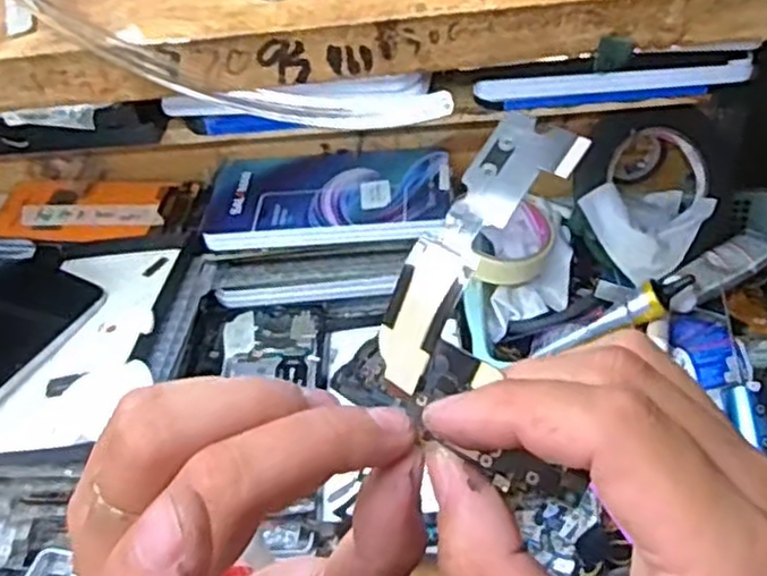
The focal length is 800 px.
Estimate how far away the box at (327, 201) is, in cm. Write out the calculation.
Endpoints: (204, 208), (453, 193)
Real span ≈ 19.2 cm
Apparent span = √((453 − 204)² + (208 − 193)²) = 249 px
Distance from the camera = focal length × real span ÷ apparent span = 800 × 19.2 ÷ 249 = 61.7 cm
